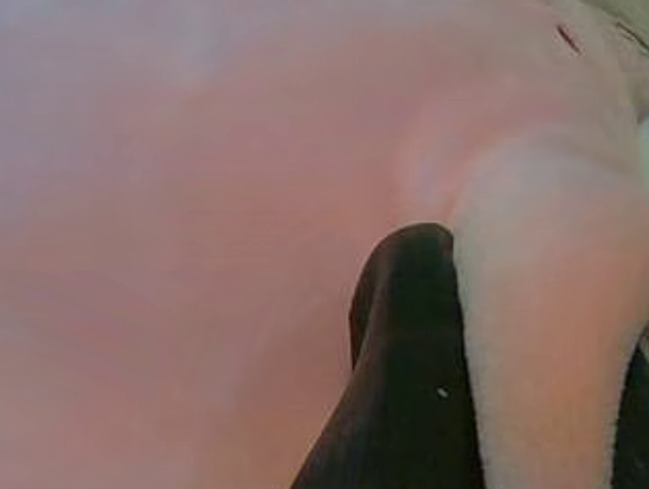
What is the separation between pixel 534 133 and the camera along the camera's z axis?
0.373 feet

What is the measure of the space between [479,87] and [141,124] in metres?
0.056

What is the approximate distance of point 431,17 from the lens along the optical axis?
153 mm

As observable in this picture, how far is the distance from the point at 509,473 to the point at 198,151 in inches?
3.59

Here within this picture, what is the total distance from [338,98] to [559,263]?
0.074 m

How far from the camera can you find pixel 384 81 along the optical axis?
0.139 m

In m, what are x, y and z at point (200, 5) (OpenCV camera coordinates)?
(-0.023, -0.044, 0.159)

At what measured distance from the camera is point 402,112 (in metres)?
0.132

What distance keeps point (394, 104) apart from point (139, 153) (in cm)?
4.2

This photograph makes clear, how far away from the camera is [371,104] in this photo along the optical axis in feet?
0.445

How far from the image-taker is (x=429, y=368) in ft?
0.211

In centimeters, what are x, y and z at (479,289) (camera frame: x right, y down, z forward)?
(1.3, 0.4, 7.1)

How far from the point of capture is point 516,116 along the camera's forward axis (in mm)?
121

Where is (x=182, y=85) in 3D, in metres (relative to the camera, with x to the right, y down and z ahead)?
(-0.024, -0.027, 0.145)

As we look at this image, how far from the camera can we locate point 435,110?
0.130 meters

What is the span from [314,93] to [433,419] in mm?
88

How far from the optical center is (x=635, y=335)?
0.068 m
